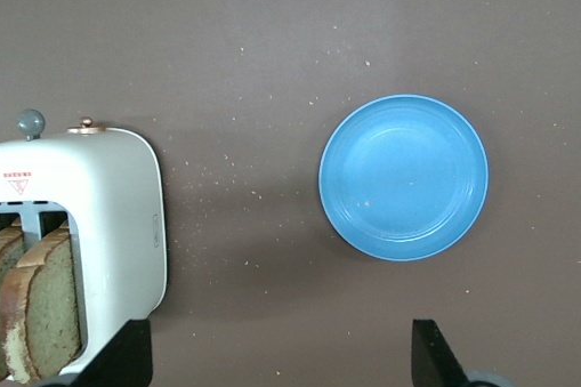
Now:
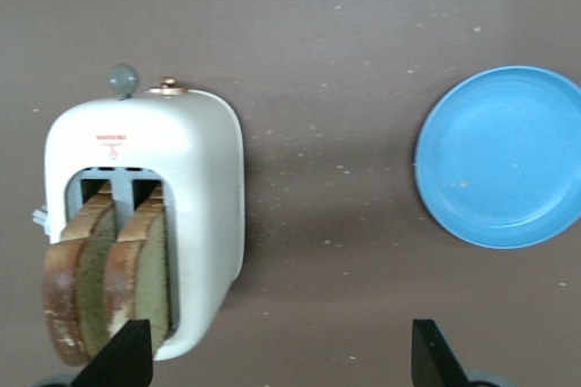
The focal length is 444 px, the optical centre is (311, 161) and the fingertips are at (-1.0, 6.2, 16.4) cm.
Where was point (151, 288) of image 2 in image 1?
[52, 309]
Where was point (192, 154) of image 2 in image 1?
[94, 187]
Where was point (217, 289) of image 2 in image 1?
[129, 310]
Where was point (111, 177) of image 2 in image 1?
[19, 210]
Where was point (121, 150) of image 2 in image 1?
[27, 185]
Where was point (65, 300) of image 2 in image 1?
out of view
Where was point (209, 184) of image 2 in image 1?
[114, 213]
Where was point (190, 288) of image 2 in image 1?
[95, 308]
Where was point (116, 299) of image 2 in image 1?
[10, 319]
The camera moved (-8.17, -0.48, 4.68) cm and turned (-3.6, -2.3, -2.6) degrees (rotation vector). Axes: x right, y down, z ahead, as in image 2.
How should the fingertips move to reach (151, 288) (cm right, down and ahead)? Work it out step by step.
In image 1: (52, 309)
Lens distortion: small
Without the rotation = (52, 309) rotated by (3.6, 2.3, 2.6) degrees = (74, 265)
Disparity in x = 74 - 151 = -77 px
Pixels from centre = 74 - 311 = -237 px
Depth = (focal length * move right - pixels from centre * move ahead) / disparity = (444 * (-8.17) - (-237) * 4.68) / (-77) = (-3627.48 - (-1109.16)) / (-77) = -2518.32 / (-77) = 32.7 cm
Right of the camera = (x - centre x) * depth / focal length = (151 - 311) * 32.7 / 444 = -11.8 cm
Down from the camera = (y - centre y) * depth / focal length = (288 - 161) * 32.7 / 444 = 9.4 cm
Offset = (right, down, depth) - fingertips = (-11.8, 9.4, 32.7) - (-1.0, 6.2, 16.4) = (-10.8, 3.2, 16.3) cm
Between the fingers? no
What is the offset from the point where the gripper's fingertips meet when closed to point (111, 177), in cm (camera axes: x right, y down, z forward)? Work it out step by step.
In image 1: (19, 210)
Lens distortion: small
Without the rotation = (19, 210) rotated by (3.6, 2.3, 2.6) degrees = (44, 169)
Disparity in x = 44 - 111 = -67 px
Pixels from centre = 44 - 311 = -267 px
Depth = (focal length * move right - pixels from centre * move ahead) / disparity = (444 * (-8.17) - (-267) * 4.68) / (-67) = (-3627.48 - (-1249.56)) / (-67) = -2377.92 / (-67) = 35.5 cm
Right of the camera = (x - centre x) * depth / focal length = (111 - 311) * 35.5 / 444 = -16.0 cm
Down from the camera = (y - centre y) * depth / focal length = (177 - 161) * 35.5 / 444 = 1.3 cm
Offset = (right, down, depth) - fingertips = (-16.0, 1.3, 35.5) - (-1.0, 6.2, 16.4) = (-15.0, -4.9, 19.1) cm
Between the fingers? no
